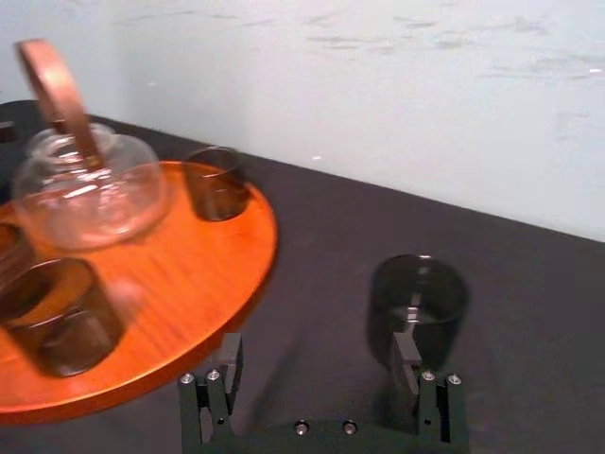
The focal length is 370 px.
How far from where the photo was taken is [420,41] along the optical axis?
0.363 meters

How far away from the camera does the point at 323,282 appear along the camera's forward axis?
33.8 cm

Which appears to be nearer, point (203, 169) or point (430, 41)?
point (430, 41)

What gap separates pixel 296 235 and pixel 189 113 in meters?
0.314

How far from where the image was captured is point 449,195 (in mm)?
436

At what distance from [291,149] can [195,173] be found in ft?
0.579

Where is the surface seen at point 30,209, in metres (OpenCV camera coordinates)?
(-0.256, -0.022, 0.344)

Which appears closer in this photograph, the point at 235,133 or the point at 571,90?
the point at 571,90

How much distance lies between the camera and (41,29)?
2.124 feet

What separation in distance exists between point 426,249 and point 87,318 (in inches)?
11.65

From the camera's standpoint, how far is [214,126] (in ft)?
1.860

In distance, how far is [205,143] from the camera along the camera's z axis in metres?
0.586

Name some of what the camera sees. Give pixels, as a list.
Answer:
- glass (418,298)

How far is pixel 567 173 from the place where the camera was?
36.4cm

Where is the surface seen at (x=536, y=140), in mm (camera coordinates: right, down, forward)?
(227, -90, 361)

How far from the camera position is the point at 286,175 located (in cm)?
49.2

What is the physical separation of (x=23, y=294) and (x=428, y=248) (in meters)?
0.348

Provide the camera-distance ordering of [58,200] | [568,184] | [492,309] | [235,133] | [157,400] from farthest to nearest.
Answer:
[235,133], [568,184], [58,200], [492,309], [157,400]
